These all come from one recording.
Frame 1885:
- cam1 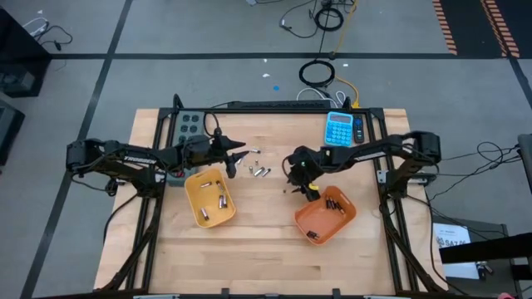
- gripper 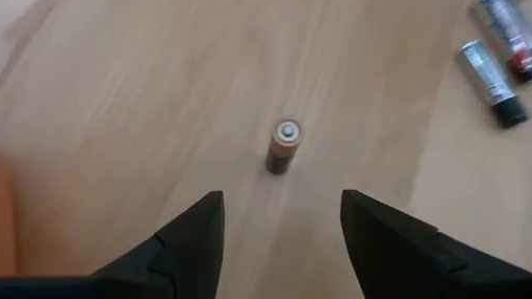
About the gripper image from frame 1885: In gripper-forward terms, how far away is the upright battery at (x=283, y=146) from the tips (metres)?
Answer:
approximately 0.007 m
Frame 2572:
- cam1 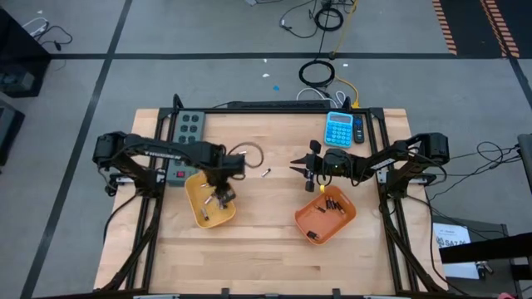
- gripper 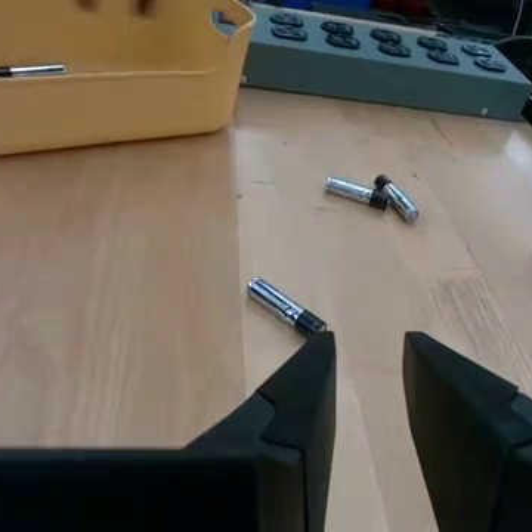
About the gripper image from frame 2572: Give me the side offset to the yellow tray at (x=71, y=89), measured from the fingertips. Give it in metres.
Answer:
left 0.155 m
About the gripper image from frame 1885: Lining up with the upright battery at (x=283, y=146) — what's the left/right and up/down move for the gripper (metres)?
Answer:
right 0.001 m / up 0.017 m
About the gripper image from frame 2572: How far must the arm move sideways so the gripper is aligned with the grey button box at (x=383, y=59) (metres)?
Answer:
right 0.042 m
